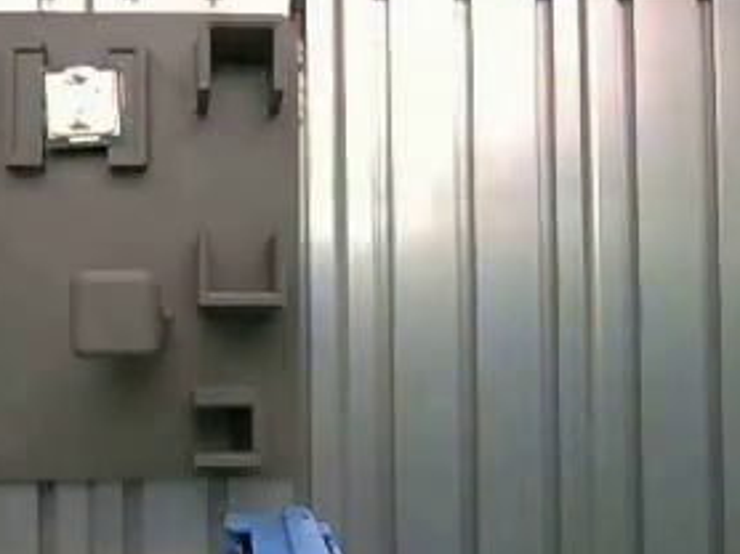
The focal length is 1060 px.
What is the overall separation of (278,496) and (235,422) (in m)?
0.05

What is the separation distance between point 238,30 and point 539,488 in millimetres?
254

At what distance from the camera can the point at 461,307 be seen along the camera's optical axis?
0.51m

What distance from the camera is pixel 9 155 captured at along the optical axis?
1.528ft

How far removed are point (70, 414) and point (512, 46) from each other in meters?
0.27

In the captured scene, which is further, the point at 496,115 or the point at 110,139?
the point at 496,115

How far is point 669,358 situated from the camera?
1.724 feet

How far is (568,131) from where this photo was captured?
1.729ft

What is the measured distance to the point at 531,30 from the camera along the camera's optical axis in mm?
529

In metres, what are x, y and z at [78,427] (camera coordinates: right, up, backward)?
(-0.134, -0.069, -0.472)

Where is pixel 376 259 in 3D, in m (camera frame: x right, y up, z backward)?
(0.002, 0.008, -0.508)

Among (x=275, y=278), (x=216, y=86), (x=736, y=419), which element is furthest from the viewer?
(x=736, y=419)

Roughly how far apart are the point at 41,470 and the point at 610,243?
0.29 meters

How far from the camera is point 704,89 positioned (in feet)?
1.77

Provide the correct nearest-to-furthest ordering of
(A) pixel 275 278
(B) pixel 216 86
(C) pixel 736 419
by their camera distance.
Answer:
(A) pixel 275 278, (B) pixel 216 86, (C) pixel 736 419

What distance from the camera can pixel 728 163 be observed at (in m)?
0.54

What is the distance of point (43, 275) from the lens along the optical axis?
0.47m

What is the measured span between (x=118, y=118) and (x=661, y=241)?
0.27 meters

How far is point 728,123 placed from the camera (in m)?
0.54

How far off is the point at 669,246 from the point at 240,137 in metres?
0.21

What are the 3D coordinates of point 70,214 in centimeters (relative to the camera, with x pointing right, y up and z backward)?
(-13.8, 2.9, -47.6)

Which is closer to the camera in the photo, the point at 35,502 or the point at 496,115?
the point at 35,502
